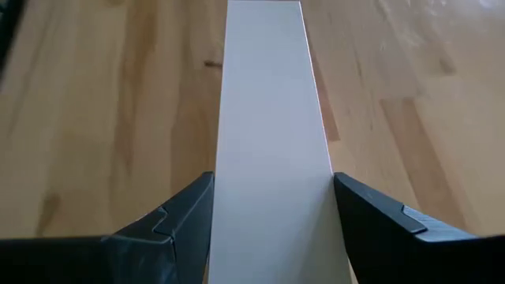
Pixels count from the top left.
how far is the white strip at (278, 244) away from the gripper tips
around 2.7 cm

